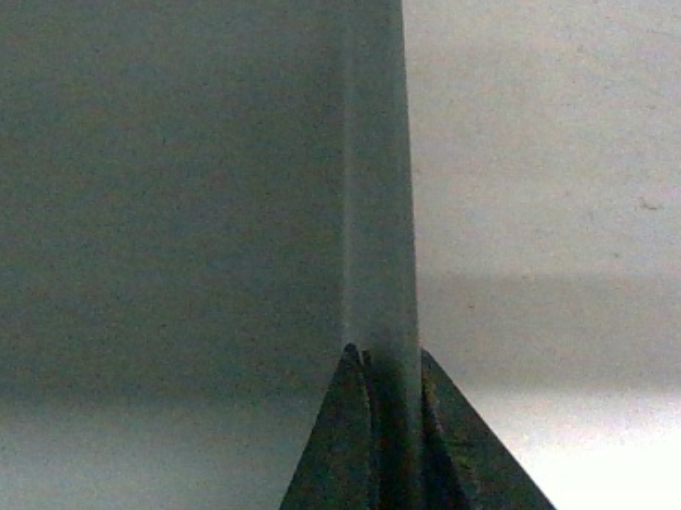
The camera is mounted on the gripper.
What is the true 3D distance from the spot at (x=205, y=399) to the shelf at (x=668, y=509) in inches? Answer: 2.6 in
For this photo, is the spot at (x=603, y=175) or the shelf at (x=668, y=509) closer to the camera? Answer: the shelf at (x=668, y=509)
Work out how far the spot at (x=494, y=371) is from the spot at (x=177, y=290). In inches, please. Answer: 2.0 in
